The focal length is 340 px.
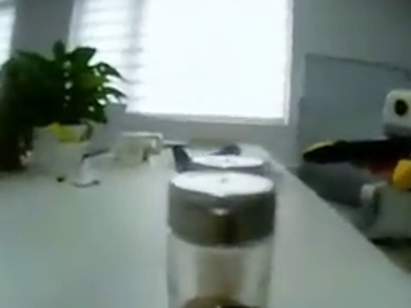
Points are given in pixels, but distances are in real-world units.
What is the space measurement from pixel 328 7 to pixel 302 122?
99.0 cm

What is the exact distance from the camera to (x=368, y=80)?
1989 mm

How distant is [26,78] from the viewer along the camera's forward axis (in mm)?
792

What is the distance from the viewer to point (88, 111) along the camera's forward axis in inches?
36.71

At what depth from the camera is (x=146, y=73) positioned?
99.16 inches

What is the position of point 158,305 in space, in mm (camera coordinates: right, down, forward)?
(-42, 126, 259)

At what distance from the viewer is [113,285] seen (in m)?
0.289

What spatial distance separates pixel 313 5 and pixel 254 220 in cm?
253.4

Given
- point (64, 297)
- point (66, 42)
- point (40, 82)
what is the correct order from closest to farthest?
point (64, 297), point (40, 82), point (66, 42)

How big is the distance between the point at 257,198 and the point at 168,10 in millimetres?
2593

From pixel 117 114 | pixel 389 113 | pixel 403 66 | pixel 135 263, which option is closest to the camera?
pixel 135 263

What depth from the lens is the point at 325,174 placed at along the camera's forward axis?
6.064 ft

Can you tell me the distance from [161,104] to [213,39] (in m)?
0.638

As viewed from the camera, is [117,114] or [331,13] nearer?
[117,114]

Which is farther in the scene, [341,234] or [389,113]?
[341,234]

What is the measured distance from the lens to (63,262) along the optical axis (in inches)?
12.93

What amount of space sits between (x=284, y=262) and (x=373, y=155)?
0.619 ft

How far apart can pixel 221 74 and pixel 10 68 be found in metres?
1.799

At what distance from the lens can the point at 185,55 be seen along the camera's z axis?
2466mm

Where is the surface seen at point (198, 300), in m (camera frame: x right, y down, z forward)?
(-0.004, 0.068, 0.145)

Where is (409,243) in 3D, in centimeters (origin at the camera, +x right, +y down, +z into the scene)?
(174.9, 73.6, 240.6)

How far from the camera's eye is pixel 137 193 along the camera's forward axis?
2.205ft

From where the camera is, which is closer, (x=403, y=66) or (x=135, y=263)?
(x=135, y=263)
